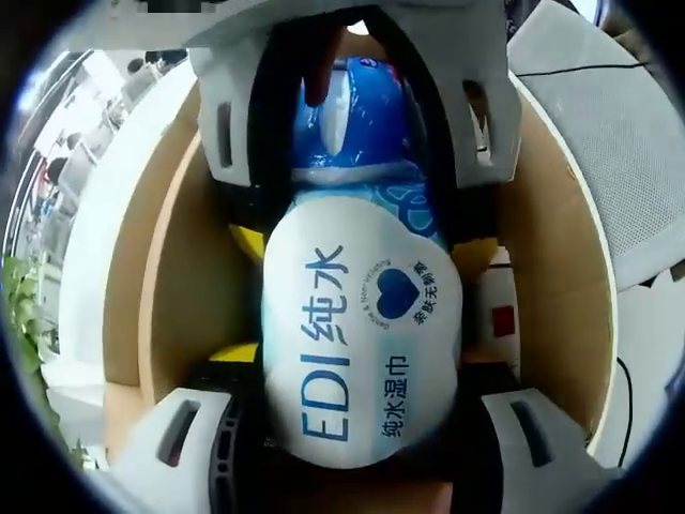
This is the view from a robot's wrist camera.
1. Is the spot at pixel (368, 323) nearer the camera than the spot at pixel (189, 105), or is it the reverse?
the spot at pixel (368, 323)
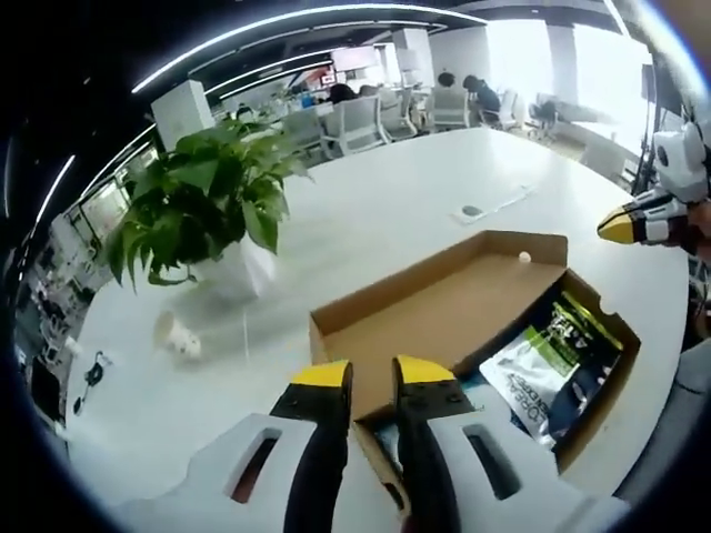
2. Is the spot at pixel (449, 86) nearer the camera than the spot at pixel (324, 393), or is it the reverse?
the spot at pixel (324, 393)
